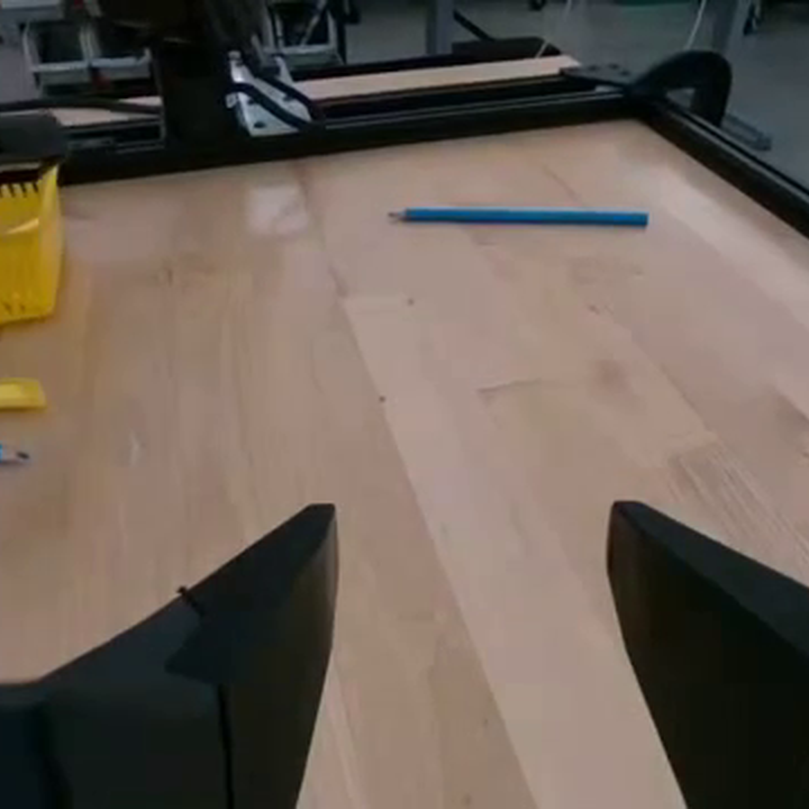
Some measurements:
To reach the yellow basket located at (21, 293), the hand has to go left.
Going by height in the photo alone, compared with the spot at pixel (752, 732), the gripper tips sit higher.
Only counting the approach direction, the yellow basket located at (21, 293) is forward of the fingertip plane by 11.4 inches.
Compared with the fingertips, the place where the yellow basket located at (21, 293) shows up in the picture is higher.
